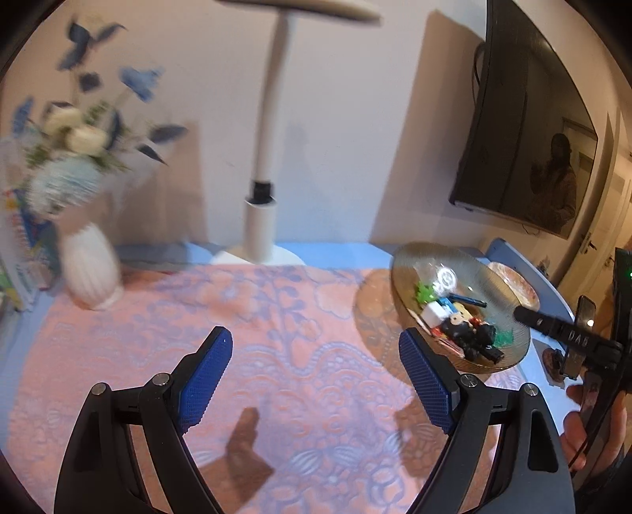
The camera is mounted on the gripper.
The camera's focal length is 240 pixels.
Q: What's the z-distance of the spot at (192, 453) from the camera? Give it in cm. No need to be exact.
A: 15 cm
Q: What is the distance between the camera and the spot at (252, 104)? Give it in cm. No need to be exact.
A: 31 cm
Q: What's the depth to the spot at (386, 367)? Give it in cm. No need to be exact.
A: 27 cm
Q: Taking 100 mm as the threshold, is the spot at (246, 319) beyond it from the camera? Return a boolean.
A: true
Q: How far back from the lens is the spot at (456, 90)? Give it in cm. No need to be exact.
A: 33 cm
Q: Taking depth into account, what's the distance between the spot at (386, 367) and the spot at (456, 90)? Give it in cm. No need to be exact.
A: 53 cm
